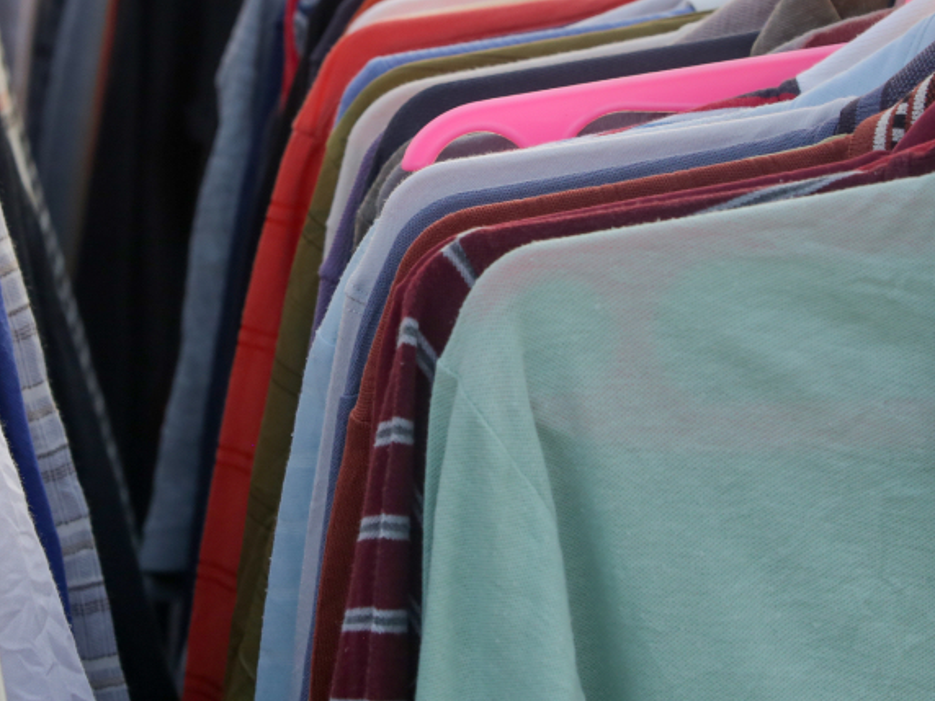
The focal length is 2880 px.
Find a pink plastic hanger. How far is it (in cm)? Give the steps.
Pixel: (605, 102)
Edges: (406, 149), (832, 51)
Span in the image = √((832 - 406)² + (149 - 51)²) = 437 px
Actual span ≈ 19.4 cm
Depth = focal length · actual span / span in the image = 2880 · 19.4 / 437 = 127.9 cm
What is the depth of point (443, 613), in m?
1.102
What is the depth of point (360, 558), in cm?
114.8
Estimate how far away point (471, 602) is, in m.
1.099
